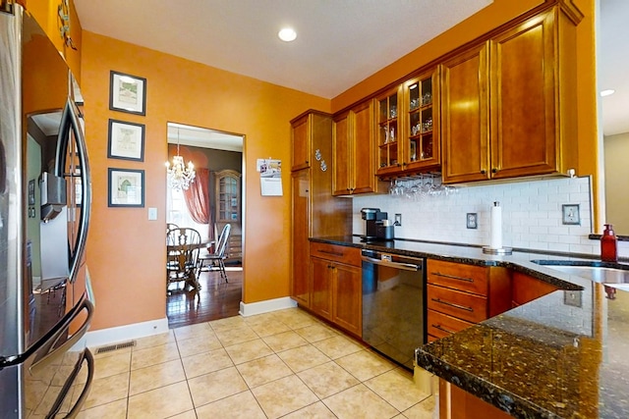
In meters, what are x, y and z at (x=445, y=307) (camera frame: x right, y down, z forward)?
(0.85, 0.64, 1.89)

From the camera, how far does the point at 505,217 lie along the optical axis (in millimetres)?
2221

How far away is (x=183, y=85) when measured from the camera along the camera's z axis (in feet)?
10.1

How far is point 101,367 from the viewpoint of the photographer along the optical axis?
221 cm

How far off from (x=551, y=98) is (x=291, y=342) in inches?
103

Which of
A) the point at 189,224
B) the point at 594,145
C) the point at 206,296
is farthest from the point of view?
the point at 189,224

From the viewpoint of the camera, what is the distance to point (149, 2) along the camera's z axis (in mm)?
2268

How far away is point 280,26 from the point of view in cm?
255

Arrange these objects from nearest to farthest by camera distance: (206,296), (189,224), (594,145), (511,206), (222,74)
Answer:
(594,145) → (511,206) → (222,74) → (206,296) → (189,224)

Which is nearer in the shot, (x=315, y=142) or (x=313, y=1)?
(x=313, y=1)

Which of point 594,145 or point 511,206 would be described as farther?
point 511,206

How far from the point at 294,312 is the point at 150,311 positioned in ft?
4.92

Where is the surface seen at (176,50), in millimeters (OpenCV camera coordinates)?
(-1394, -1607, 2941)

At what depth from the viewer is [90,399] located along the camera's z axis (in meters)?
1.81

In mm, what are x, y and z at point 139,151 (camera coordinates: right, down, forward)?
(-1696, -560, 2816)

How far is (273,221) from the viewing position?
3559 millimetres

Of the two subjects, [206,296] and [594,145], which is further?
[206,296]

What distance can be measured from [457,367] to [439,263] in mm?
1560

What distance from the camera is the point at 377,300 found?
2.37m

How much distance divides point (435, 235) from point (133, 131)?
3.04 meters

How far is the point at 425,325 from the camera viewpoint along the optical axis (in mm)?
2002

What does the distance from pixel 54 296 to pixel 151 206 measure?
2.02 m

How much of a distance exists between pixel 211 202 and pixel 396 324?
5531 millimetres
